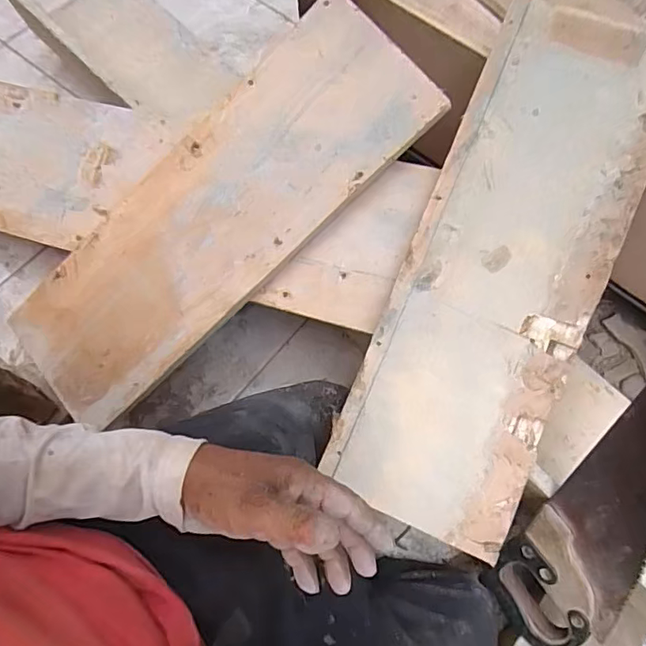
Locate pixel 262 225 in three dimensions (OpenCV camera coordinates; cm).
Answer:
(-6.7, -11.0, 58.7)

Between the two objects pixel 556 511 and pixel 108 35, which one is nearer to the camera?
pixel 556 511

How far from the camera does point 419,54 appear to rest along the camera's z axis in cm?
59.3

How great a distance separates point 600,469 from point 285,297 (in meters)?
0.378

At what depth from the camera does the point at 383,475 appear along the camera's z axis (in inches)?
20.33

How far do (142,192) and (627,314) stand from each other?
2.355 feet

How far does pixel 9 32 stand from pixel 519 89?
0.937 metres

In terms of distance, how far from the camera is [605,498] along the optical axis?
0.458 m

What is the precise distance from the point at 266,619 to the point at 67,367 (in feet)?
1.312

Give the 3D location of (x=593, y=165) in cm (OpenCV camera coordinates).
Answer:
(28.3, -16.4, 51.0)

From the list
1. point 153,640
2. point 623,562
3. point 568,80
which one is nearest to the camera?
point 153,640

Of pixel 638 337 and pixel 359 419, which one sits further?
pixel 638 337

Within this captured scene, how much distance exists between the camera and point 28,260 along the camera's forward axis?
0.821m

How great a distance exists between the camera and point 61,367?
0.650 meters

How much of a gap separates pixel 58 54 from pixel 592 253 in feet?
3.017

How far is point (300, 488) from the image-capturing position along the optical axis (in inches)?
13.50

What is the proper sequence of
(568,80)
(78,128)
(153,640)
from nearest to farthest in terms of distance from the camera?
1. (153,640)
2. (568,80)
3. (78,128)

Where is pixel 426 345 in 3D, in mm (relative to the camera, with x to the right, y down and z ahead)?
(111, 24, 522)

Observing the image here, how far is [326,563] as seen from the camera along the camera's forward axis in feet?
1.264

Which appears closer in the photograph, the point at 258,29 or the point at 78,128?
the point at 78,128

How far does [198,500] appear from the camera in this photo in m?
0.330

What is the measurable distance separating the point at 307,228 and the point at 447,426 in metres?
0.265

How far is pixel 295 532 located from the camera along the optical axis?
304 mm
